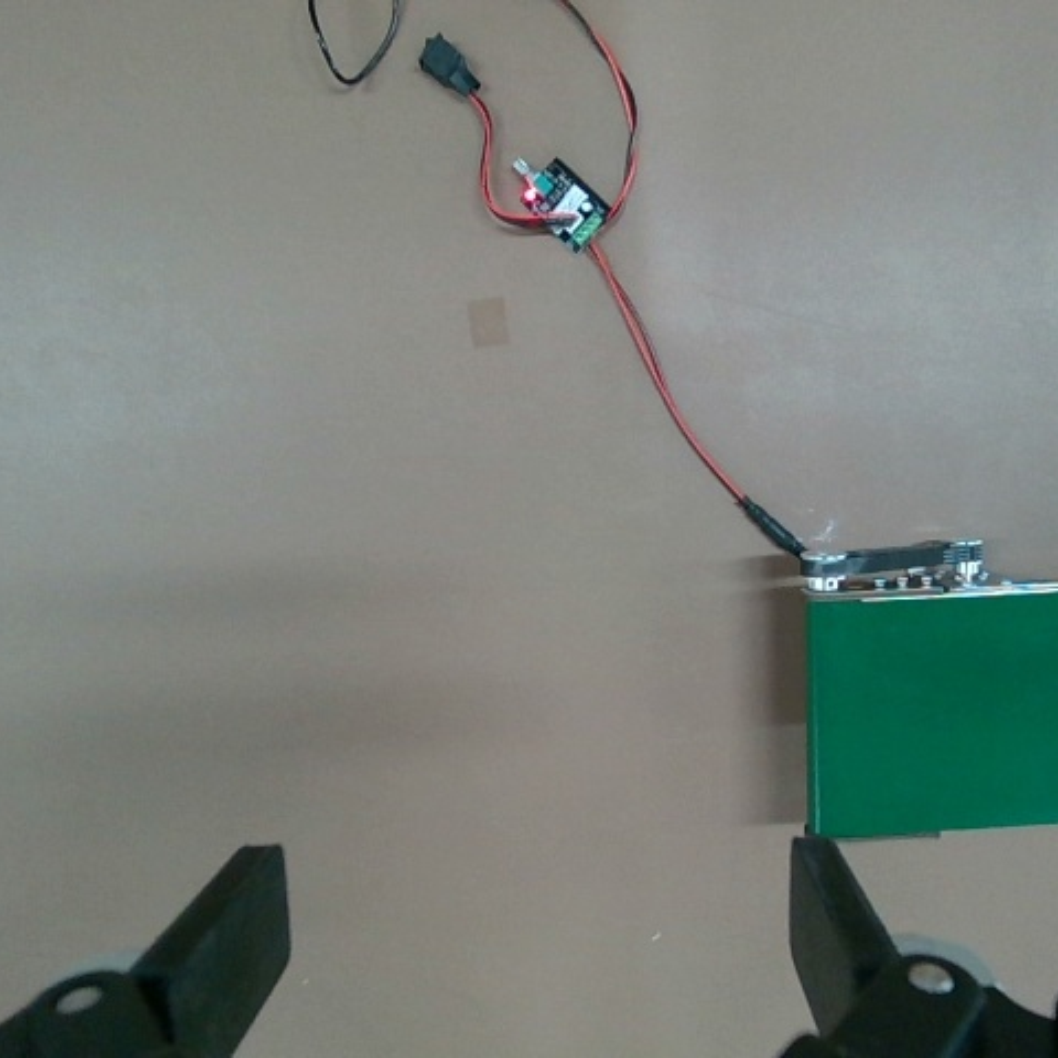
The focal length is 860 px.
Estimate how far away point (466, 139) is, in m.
0.530
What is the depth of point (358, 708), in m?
0.573
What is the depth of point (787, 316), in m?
0.550
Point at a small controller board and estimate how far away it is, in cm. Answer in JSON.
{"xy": [554, 188], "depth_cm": 52.5}
